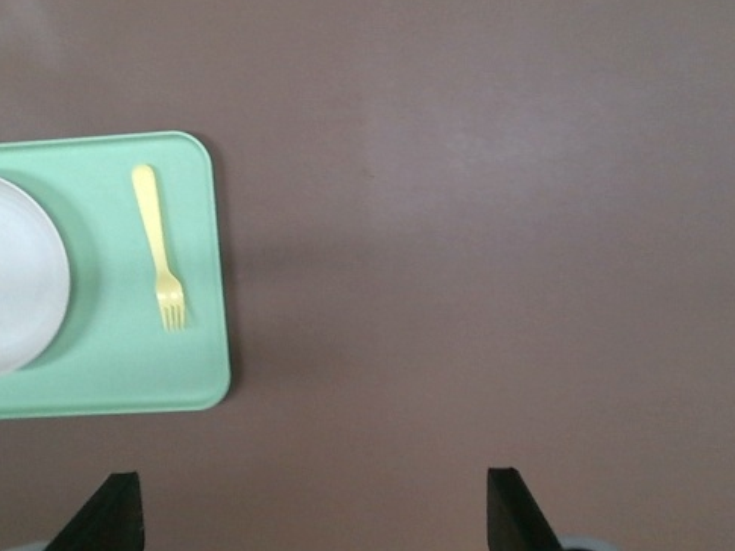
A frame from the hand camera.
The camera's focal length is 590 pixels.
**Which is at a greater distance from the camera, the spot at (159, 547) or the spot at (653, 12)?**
spot at (159, 547)

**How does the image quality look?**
The picture is a little soft and grainy, but the main objects are still easy to make out.

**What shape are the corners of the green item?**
Its visible corners are rounded.

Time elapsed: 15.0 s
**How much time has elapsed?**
15.0 s

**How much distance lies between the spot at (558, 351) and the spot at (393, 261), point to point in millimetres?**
178

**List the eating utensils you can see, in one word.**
Fork

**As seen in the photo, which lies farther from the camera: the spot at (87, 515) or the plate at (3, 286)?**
plate at (3, 286)

